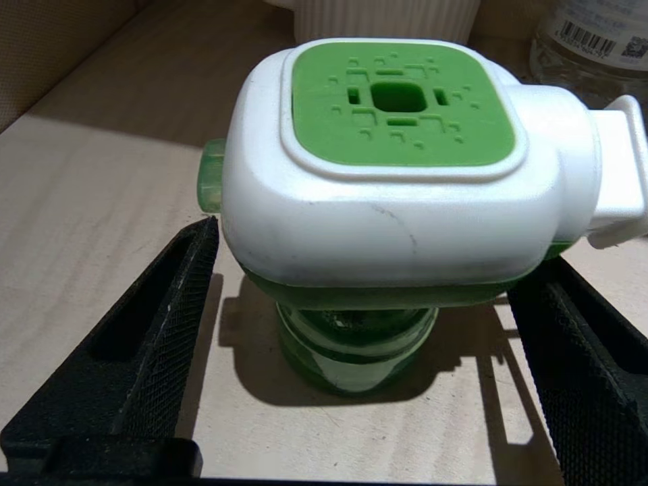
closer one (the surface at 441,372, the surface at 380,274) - the surface at 380,274
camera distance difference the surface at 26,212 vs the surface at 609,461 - 87 mm
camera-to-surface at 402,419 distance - 120 mm
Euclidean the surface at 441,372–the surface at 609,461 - 58 mm
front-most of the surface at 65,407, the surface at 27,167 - the surface at 65,407
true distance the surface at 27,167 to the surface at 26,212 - 26 mm
